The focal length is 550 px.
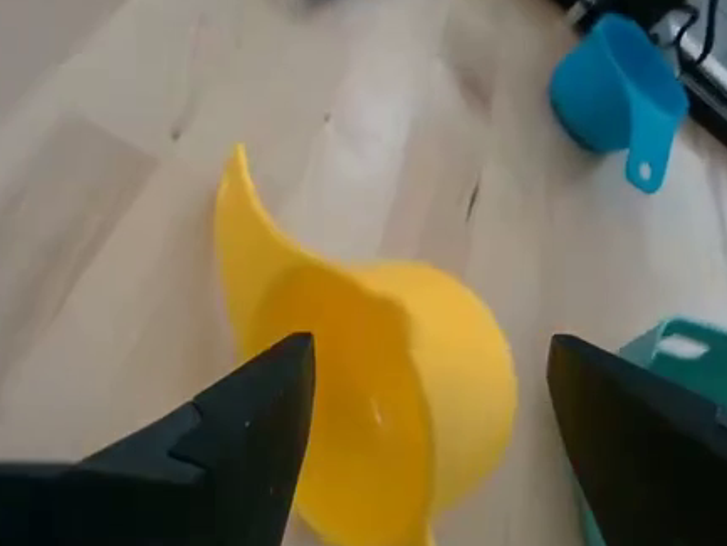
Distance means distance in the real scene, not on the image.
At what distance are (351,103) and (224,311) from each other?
0.450 ft

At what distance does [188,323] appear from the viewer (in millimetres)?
181

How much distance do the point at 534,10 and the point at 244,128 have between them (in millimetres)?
323

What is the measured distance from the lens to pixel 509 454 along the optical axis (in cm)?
22.5

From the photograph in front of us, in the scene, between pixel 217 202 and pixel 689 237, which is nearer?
pixel 217 202

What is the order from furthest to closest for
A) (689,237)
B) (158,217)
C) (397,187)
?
1. (689,237)
2. (397,187)
3. (158,217)

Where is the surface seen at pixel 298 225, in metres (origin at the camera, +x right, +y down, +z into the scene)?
(-0.027, -0.019, 0.222)

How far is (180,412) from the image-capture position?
72 millimetres

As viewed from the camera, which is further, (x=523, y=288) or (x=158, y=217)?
(x=523, y=288)

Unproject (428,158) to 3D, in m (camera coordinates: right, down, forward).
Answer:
(0.035, -0.060, 0.286)

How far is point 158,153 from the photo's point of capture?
0.671 ft

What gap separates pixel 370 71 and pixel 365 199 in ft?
0.291

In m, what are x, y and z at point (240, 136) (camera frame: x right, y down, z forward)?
(-0.051, -0.057, 0.228)

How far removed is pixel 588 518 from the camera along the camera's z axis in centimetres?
22.5

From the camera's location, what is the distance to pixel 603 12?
455mm

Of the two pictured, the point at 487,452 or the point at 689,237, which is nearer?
the point at 487,452

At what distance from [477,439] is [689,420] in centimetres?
6.9

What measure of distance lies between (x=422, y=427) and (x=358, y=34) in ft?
0.805

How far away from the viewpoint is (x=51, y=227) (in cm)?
17.3

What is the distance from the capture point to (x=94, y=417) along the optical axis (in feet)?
0.509

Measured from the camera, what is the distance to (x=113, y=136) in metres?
0.198

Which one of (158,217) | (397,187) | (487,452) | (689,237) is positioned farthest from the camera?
(689,237)

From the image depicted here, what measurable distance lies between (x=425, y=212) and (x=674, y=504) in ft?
0.678
